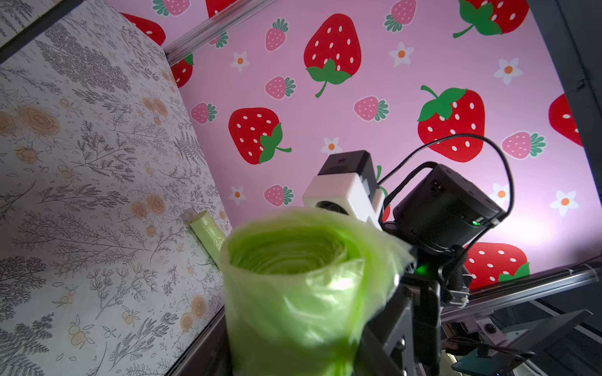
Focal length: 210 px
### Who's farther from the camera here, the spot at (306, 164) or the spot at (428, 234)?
The spot at (306, 164) is further.

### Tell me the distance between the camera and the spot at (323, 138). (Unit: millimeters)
The camera is 631 millimetres from the spot at (323, 138).

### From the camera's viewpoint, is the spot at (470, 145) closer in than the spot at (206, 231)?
No.

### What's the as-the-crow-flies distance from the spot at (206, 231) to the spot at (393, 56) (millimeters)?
That's roughly 654 millimetres.

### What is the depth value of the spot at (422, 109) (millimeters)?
Close to 582 millimetres.

